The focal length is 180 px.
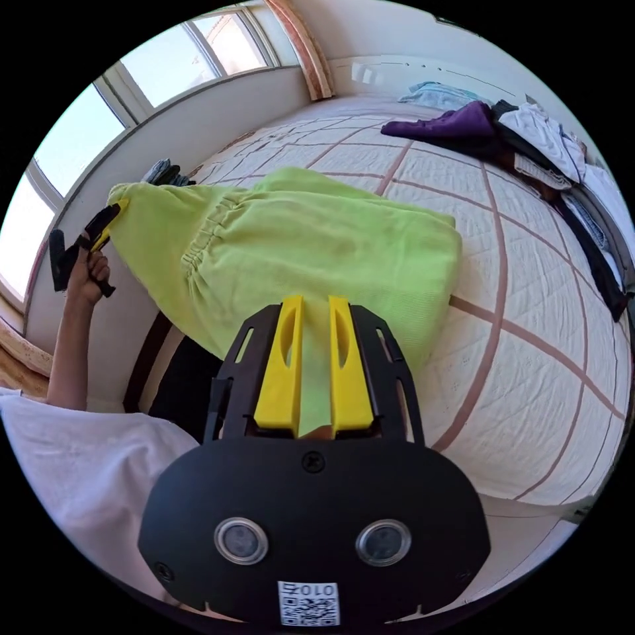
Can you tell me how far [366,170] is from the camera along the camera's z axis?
0.26 meters

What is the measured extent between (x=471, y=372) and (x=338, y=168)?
38.7cm

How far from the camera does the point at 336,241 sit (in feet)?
0.58

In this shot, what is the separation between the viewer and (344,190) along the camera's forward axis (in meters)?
0.20

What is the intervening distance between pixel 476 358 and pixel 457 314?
45mm

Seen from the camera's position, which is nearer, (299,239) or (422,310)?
(422,310)

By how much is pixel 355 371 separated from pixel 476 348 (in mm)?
139

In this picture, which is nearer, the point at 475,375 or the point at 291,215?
the point at 475,375

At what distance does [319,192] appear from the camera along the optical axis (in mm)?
208

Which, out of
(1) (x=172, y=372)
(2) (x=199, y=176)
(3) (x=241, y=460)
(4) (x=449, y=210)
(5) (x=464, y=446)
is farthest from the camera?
(2) (x=199, y=176)

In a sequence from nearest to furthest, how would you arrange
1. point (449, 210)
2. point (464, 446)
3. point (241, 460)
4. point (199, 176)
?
point (241, 460), point (464, 446), point (449, 210), point (199, 176)

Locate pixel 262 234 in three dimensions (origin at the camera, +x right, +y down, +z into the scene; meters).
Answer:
(-0.065, -0.107, 0.198)

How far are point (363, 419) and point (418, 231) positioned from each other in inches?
6.54

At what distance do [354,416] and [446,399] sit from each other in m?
0.12

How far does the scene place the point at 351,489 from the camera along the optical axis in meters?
0.04

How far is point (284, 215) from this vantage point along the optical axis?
0.634ft

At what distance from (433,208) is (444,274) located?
0.14m

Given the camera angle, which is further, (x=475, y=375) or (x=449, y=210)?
(x=449, y=210)

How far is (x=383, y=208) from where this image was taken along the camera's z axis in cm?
16.8

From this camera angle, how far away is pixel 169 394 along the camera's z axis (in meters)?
0.30

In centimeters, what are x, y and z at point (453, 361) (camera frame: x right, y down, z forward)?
(12.0, 3.2, 13.4)

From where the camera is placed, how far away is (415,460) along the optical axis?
43 millimetres

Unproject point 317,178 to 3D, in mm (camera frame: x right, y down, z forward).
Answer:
(1, -205, 211)
